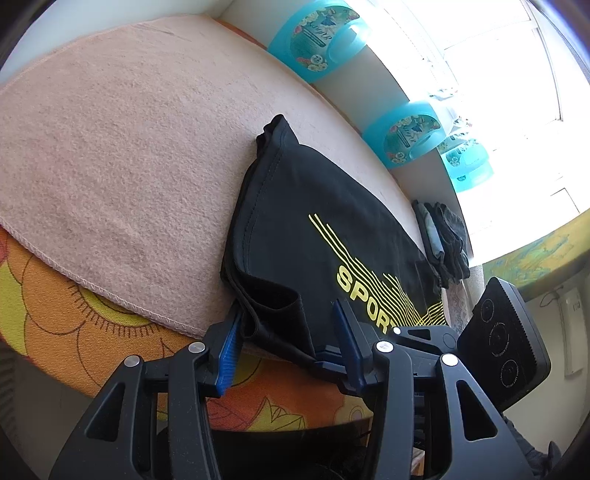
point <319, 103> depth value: 399 mm
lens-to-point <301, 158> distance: 197 mm
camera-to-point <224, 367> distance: 73 mm
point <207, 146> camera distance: 153 mm
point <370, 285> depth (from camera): 230 mm
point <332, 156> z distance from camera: 317 mm
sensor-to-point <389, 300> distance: 254 mm
